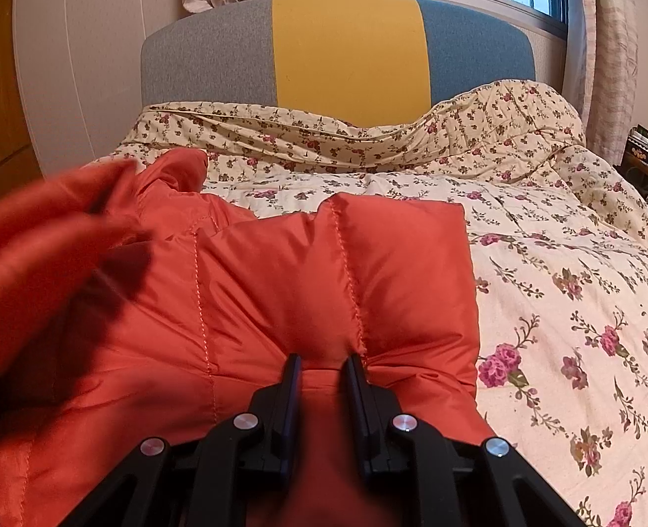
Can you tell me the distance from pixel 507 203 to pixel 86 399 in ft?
1.627

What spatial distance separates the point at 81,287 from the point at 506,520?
0.545 feet

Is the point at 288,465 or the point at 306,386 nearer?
the point at 288,465

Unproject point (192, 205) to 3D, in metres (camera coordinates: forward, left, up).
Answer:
(0.155, 0.072, 0.033)

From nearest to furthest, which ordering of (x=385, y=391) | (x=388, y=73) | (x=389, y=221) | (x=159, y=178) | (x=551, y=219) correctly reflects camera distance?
(x=385, y=391) < (x=389, y=221) < (x=159, y=178) < (x=551, y=219) < (x=388, y=73)

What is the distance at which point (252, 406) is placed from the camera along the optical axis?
8.1cm

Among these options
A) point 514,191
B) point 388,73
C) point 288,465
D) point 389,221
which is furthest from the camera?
point 388,73

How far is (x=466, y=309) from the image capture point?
10.9 centimetres

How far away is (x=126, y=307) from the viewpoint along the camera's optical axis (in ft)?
0.356

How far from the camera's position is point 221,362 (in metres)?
0.110

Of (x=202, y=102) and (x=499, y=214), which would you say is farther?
(x=202, y=102)

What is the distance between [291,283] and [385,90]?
0.709 m

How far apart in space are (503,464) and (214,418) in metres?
0.096

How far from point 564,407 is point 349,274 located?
13.0 cm

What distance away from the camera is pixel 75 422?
0.258ft

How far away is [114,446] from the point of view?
76 millimetres

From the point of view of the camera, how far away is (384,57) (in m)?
0.618

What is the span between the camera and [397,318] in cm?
10.8

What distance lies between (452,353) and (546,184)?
0.755 m

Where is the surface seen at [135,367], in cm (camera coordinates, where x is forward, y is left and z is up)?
(10.0, 7.6, -4.0)

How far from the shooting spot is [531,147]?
62.6 cm

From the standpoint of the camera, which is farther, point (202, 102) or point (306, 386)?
point (202, 102)

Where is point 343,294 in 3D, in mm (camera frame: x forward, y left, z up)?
(113, -7, -11)
